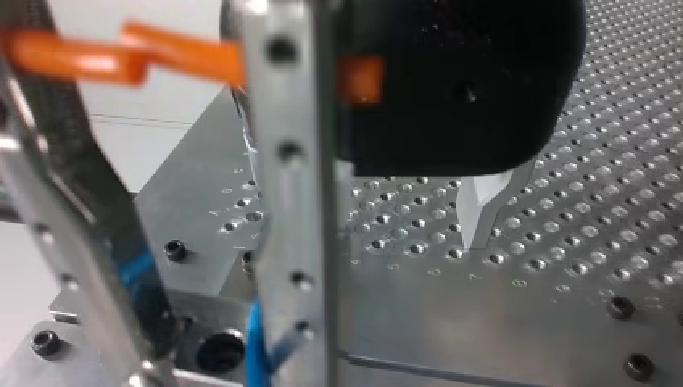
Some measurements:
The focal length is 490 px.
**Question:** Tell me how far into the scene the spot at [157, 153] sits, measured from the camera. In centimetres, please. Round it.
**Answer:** 156 cm

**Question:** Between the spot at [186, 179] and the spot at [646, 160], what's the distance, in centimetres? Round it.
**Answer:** 29 cm

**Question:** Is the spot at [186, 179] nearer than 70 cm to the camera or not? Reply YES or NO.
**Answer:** YES

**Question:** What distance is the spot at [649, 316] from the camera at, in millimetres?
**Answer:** 221 mm

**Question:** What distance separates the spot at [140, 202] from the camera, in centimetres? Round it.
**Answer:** 28 cm

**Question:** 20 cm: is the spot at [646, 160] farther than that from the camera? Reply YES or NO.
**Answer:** YES

